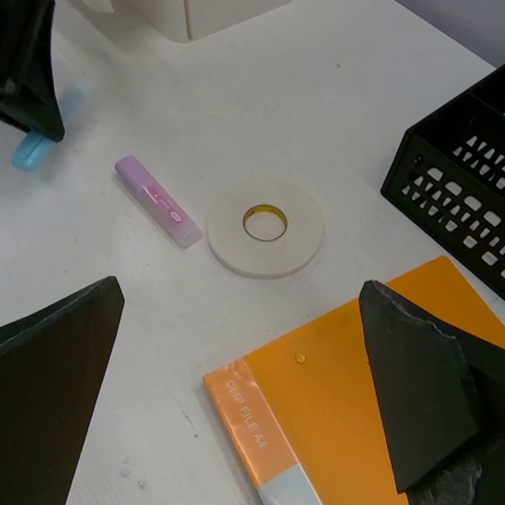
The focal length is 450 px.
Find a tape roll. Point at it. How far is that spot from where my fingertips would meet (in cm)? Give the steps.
Where the fingertips would meet: at (240, 291), depth ≈ 14.9 cm
Tape roll: at (254, 257), depth ≈ 40.5 cm
Forward = object depth − fingertip depth = 40.5 − 14.9 = 25.6 cm
Right of the fingertips ≈ 0.2 cm
Down from the fingertips ≈ -0.2 cm
Distance = √(forward² + right² + down²) = √(25.6² + 0.2² + (-0.2)²) = 25.6 cm
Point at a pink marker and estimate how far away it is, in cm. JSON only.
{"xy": [142, 186], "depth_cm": 42.9}
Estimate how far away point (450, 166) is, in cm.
37.2
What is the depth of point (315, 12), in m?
0.620
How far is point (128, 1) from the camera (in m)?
0.613
